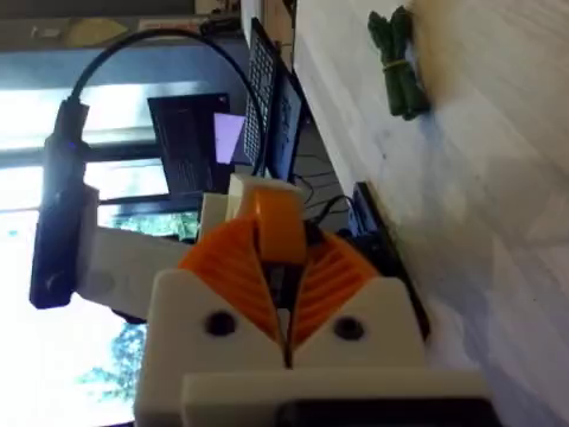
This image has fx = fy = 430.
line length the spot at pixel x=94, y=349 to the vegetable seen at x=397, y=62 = 3.11 meters.
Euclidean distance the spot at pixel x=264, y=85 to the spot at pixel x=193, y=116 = 0.87 meters.
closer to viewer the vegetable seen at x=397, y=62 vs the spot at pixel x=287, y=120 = The vegetable seen at x=397, y=62.
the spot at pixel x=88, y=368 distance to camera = 2.86 meters.
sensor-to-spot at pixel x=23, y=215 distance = 3.19 meters.
